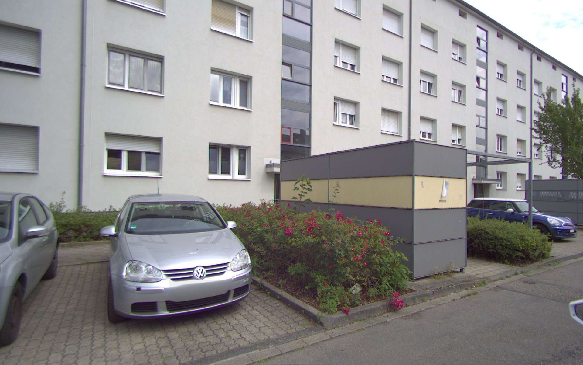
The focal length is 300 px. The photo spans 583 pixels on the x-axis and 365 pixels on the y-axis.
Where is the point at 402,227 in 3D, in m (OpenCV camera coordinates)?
(1.85, 0.70, 5.08)

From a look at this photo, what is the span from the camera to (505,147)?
80.3ft

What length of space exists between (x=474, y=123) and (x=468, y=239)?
59.4 ft

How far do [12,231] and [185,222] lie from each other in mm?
2113

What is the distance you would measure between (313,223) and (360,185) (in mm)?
2041

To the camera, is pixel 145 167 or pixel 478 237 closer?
pixel 478 237

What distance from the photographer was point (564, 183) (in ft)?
51.6

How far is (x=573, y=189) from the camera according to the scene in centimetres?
1545

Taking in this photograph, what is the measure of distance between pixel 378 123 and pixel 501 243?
1118cm

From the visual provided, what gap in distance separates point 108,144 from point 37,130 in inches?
71.5

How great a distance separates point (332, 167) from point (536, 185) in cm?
1625

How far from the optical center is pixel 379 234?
5454mm

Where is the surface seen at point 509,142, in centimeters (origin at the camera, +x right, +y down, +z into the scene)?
(1793, -336, 2484)

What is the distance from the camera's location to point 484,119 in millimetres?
22714

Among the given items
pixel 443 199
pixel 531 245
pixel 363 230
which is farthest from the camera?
pixel 531 245

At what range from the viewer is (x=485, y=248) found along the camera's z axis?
701 cm

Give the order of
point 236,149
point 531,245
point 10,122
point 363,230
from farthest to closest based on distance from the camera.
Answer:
point 236,149, point 10,122, point 531,245, point 363,230

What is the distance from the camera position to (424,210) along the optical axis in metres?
5.16

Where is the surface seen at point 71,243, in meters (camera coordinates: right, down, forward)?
(-5.71, 1.44, 7.67)

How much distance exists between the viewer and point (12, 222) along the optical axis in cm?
359

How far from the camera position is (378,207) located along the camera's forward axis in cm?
549

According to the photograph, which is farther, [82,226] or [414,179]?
[82,226]

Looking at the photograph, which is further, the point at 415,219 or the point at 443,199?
the point at 443,199
